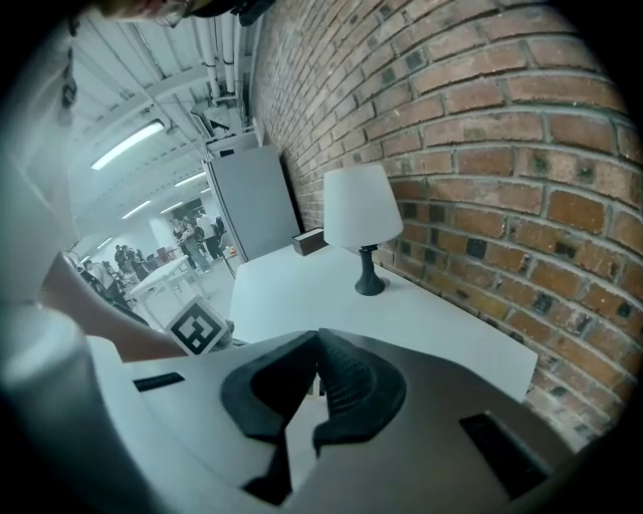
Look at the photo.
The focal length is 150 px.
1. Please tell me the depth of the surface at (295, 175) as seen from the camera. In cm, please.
105 centimetres
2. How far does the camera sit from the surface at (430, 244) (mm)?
341 millimetres
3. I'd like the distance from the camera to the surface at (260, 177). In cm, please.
102 centimetres
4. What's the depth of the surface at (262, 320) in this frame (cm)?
46 centimetres
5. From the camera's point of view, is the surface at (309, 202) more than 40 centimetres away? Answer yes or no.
yes
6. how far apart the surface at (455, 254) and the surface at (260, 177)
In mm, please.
1201 millimetres
